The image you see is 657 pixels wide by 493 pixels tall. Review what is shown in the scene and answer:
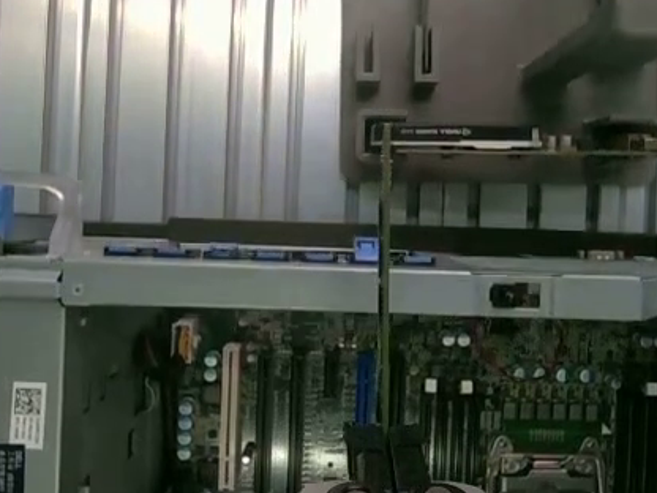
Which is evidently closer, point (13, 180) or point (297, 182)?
point (13, 180)

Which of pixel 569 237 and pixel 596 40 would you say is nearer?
pixel 596 40

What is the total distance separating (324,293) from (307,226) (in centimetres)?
15.7

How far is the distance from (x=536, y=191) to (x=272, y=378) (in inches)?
8.19

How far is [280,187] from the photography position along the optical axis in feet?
1.32

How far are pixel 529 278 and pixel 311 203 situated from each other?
0.19 metres

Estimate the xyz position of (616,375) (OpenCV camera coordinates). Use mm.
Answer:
(181, 81, 386)

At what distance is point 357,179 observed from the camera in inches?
15.80

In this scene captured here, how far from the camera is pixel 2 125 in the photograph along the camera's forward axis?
1.323ft

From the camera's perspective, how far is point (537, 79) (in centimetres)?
38.1

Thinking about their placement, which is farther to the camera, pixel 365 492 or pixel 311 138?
pixel 311 138

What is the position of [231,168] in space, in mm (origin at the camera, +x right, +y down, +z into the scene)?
(-63, -51, 403)

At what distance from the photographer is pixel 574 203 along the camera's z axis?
1.327 ft

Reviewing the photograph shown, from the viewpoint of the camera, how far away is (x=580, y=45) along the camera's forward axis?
0.978 ft

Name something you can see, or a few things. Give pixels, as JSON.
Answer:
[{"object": "ram", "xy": [387, 286]}]

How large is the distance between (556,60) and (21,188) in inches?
11.17

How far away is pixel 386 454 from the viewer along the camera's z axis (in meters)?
0.13

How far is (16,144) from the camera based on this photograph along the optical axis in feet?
1.32
